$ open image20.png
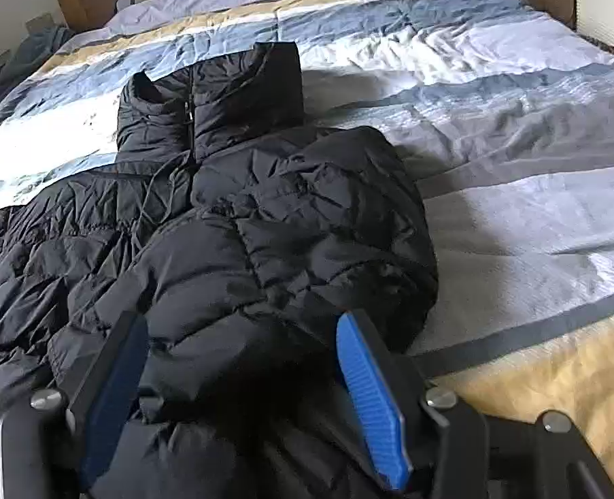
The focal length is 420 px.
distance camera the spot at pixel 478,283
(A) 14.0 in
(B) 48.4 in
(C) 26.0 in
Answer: A
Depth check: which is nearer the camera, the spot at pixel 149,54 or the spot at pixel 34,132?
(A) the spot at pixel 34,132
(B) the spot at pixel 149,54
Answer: A
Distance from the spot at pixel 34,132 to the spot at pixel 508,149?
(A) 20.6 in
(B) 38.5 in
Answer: B
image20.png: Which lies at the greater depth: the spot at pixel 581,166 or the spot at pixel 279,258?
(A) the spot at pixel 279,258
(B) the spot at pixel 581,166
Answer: B
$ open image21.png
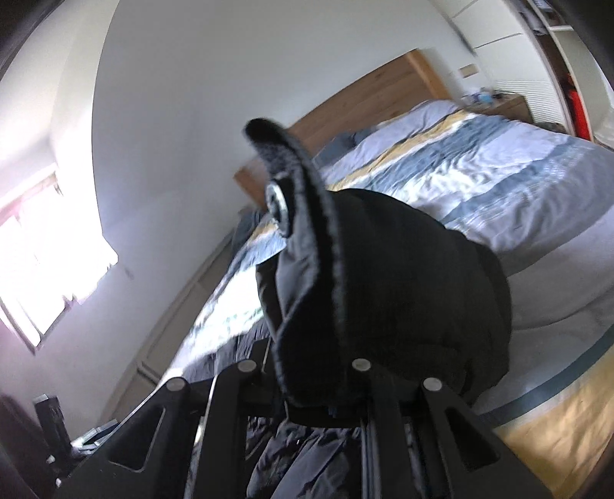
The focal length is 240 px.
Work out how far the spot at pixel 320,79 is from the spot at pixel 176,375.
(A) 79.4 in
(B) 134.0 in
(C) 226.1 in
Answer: A
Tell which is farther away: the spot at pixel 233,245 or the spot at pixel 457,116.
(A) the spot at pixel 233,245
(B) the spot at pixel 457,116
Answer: A
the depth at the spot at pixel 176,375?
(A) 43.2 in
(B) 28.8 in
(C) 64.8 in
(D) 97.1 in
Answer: B
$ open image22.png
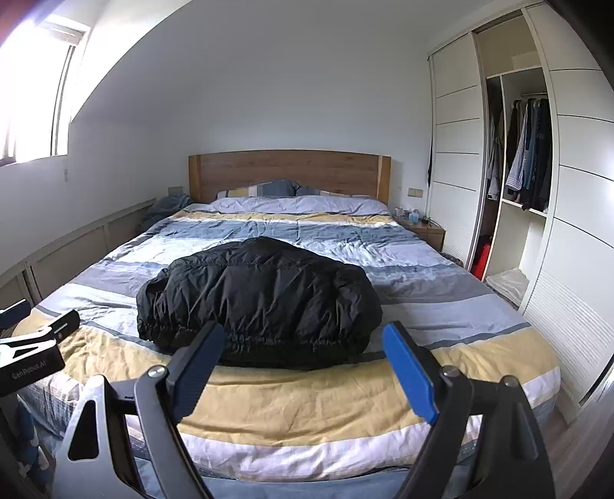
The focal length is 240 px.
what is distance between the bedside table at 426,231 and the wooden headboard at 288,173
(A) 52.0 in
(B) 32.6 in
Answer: A
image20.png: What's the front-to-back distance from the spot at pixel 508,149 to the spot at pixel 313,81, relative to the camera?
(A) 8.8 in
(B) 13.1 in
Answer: A
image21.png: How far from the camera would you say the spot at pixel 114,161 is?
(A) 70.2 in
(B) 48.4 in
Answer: B
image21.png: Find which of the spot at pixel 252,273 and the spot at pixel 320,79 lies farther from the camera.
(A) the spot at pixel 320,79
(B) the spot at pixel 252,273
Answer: A
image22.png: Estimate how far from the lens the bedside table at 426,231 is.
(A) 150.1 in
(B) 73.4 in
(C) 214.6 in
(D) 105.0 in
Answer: B
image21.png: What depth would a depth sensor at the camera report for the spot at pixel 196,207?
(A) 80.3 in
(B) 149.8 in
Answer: A
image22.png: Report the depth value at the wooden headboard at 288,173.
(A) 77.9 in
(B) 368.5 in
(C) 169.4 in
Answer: A
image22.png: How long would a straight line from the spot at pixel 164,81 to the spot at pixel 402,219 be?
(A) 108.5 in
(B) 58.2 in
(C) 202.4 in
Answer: A
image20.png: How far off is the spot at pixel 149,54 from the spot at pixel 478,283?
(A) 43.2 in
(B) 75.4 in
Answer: A
